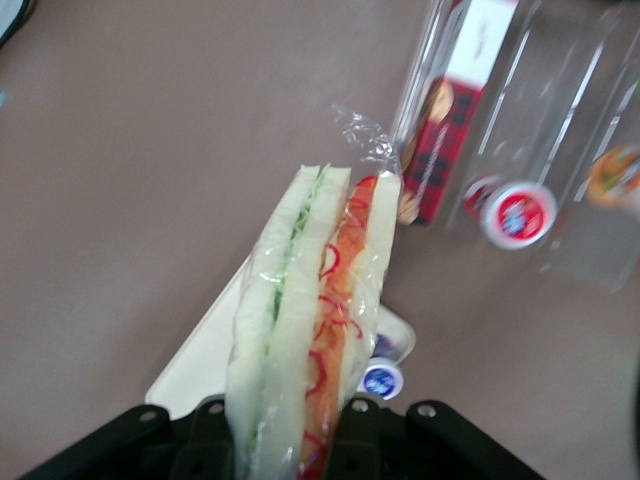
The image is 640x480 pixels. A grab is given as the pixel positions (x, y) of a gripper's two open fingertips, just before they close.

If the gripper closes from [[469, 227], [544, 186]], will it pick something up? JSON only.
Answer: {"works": true}

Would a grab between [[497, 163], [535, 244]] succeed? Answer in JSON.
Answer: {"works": true}

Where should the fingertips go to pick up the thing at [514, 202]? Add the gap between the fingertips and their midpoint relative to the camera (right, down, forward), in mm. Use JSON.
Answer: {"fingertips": [[484, 247], [531, 171]], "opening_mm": 79, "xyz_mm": [169, -28, 354]}

